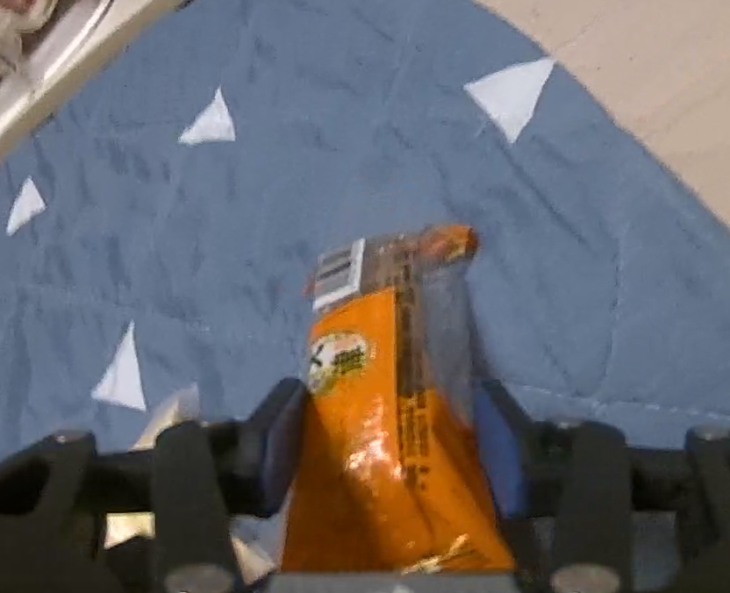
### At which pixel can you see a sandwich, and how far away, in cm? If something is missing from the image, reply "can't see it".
can't see it

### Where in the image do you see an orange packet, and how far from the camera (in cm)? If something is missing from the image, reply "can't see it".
(394, 394), 13.0cm

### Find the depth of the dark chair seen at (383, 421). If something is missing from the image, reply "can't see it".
can't see it

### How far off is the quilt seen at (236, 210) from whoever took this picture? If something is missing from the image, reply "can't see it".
26.7cm.

